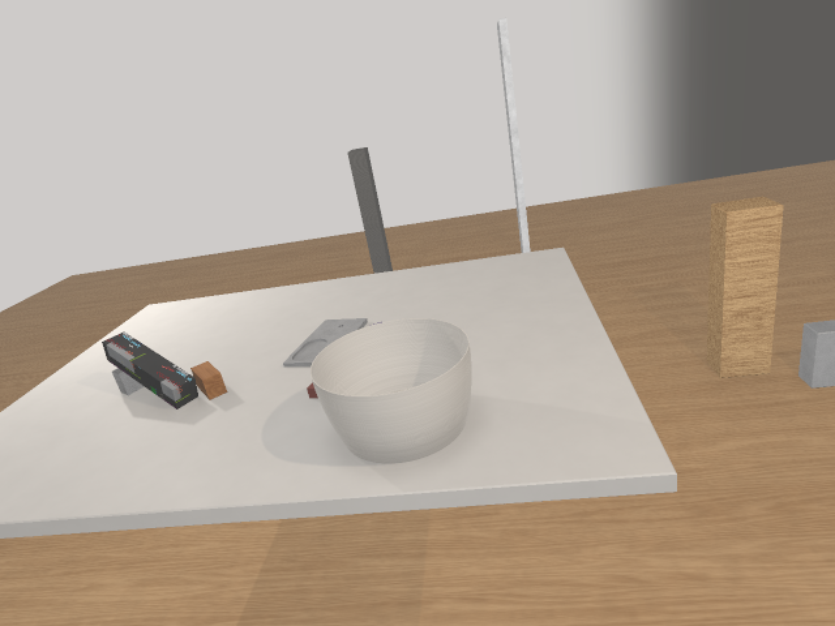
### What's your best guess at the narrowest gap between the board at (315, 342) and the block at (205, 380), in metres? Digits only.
0.116

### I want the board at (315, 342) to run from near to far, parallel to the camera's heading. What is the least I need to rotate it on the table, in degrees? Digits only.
21

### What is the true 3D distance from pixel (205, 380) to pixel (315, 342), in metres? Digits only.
0.243

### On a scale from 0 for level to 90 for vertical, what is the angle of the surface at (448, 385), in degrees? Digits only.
87

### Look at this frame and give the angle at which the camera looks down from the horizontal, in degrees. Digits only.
23

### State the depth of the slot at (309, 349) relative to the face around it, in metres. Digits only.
0.006

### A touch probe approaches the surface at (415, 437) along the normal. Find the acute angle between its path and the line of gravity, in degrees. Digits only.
78

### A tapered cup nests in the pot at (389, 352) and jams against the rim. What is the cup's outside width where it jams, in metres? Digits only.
0.229

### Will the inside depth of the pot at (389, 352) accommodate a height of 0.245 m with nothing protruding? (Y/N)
N

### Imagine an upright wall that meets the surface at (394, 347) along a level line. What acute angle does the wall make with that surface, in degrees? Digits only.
7

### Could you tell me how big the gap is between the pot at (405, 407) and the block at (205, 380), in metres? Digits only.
0.281

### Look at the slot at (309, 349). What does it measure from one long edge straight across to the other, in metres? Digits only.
0.051

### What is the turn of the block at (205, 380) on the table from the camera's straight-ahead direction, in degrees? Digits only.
33

